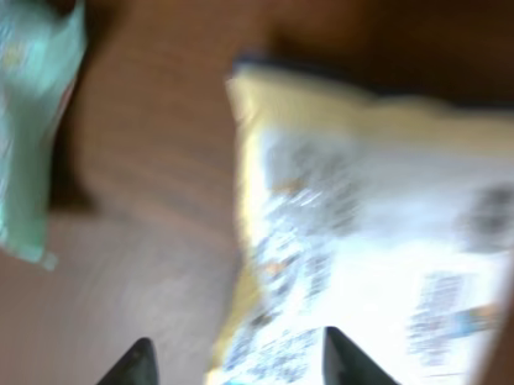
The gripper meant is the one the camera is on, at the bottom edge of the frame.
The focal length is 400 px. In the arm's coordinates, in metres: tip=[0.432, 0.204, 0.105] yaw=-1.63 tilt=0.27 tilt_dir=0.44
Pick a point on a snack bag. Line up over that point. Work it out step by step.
Snack bag: pixel (14, 47)
Where the gripper would land: (259, 247)
Error right in the image ≈ -0.095 m
Error up in the image ≈ 0.089 m
Image right, in the arm's axes = (cos(yaw), sin(yaw)) = (cos(-1.63), sin(-1.63)) = (-0.059, -0.998)
Image up, in the arm's axes = (-sin(yaw), cos(yaw)) = (0.998, -0.059)
Move = error right * image right + error up * image up = -0.095 * (-0.059, -0.998) + 0.089 * (0.998, -0.059) = (0.094, 0.090) m
Target = tip + move = (0.432, 0.204) + (0.094, 0.090) = (0.526, 0.294) m
Distance to move = sqrt(0.094^2 + 0.090^2) = 0.130 m
Already lined up (within 0.02 m)? 0.130 >= 0.02, so no
